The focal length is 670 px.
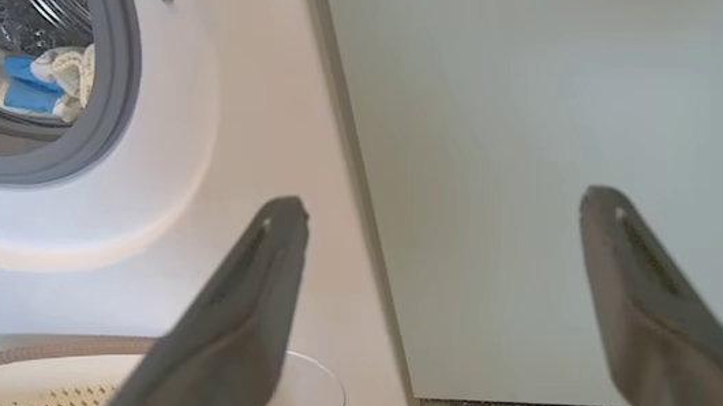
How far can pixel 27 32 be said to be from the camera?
0.607 meters

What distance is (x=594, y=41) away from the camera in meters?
0.361

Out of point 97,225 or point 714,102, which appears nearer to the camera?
point 714,102

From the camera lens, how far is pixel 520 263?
476 mm

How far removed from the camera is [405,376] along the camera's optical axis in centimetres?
60.3

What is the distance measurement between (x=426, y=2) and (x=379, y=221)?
170mm

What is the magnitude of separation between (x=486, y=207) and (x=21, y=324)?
1.545 ft

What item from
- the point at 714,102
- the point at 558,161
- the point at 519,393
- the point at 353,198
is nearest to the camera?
the point at 714,102

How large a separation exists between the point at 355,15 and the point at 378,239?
185mm

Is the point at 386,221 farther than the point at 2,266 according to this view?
No

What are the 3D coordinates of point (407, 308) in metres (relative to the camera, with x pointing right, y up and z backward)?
(0.036, -0.082, -0.531)

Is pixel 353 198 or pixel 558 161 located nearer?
pixel 558 161

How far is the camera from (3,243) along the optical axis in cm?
62.3

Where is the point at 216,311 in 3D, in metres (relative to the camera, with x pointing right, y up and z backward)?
(-0.017, -0.013, -0.085)

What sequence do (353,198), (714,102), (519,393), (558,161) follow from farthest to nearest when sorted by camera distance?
(519,393) > (353,198) > (558,161) > (714,102)

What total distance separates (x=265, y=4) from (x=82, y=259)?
0.317 meters

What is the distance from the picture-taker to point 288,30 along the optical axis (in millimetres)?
401

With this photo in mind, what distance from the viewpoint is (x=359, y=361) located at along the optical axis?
0.588m

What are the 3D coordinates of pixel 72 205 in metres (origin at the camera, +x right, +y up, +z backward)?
(-0.234, 0.000, -0.579)

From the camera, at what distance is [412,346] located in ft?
1.834

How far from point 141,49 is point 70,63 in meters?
0.158

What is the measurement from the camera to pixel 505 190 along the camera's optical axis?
43.9 cm

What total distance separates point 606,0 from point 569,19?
0.023 meters
